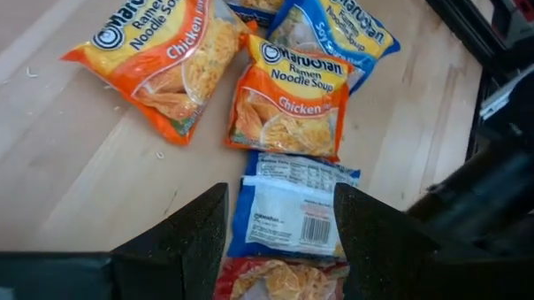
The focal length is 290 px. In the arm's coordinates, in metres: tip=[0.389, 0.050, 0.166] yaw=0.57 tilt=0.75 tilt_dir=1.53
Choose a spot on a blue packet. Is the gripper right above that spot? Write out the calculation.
Blue packet: pixel (291, 213)
Spot straight below the gripper: (172, 206)
Gap right in the picture ≈ 0.111 m
Gap up in the picture ≈ -0.006 m
Picture right, in the arm's axes = (cos(yaw), sin(yaw)) = (cos(0.57), sin(0.57)) = (0.842, 0.540)
Picture up, in the arm's axes = (-sin(yaw), cos(yaw)) = (-0.540, 0.842)
Move = gap right × picture right + gap up × picture up = 0.111 × (0.842, 0.540) + (-0.006) × (-0.540, 0.842) = (0.097, 0.055) m
Target = tip + move = (0.389, 0.050) + (0.097, 0.055) = (0.486, 0.105) m
Length of the move = √(0.097² + 0.055²) = 0.112 m
Lined up (within 0.02 m)? 0.112 ≥ 0.02, so no
